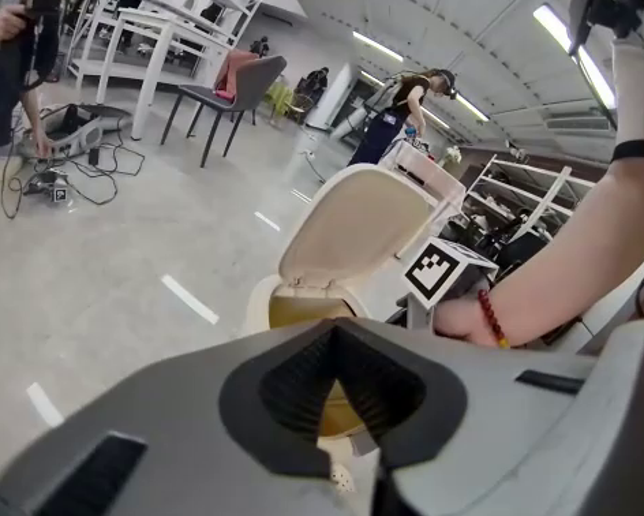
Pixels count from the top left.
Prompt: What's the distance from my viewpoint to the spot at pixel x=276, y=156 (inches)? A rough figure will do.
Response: 75 inches, roughly.

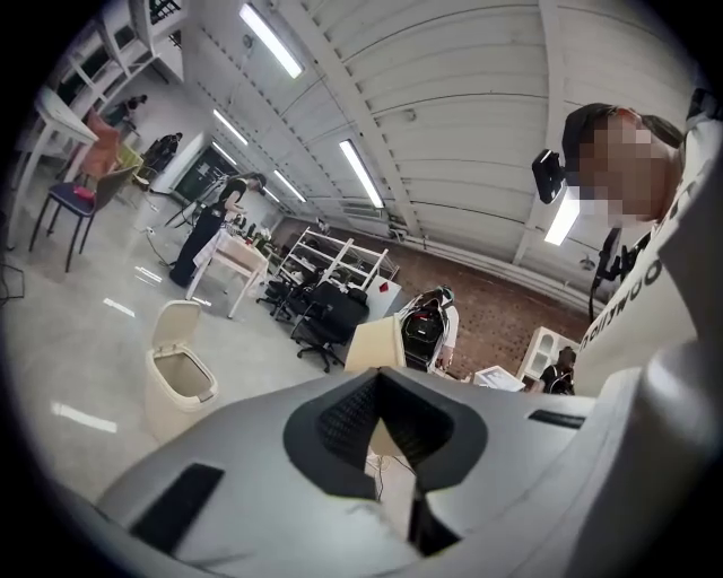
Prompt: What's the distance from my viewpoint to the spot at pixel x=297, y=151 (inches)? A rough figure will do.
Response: 115 inches, roughly.

